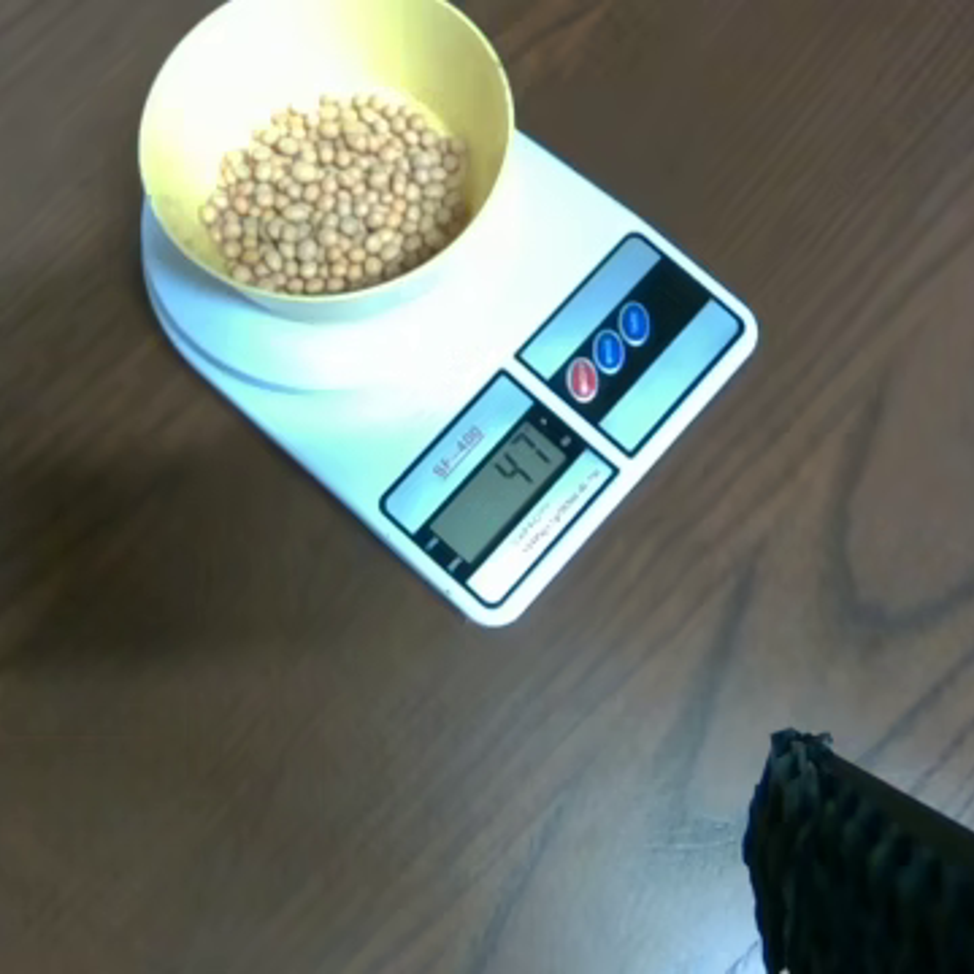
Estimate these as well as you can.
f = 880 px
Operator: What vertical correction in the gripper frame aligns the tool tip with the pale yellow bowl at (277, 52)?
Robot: Up 74 millimetres.
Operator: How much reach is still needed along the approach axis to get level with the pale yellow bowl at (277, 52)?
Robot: Approximately 273 millimetres.
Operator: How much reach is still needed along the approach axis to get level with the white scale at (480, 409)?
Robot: Approximately 223 millimetres.
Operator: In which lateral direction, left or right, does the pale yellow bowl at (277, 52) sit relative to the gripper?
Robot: Left.
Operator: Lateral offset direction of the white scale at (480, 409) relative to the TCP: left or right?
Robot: Right.
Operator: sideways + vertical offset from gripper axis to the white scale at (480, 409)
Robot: Right 42 millimetres / down 41 millimetres.
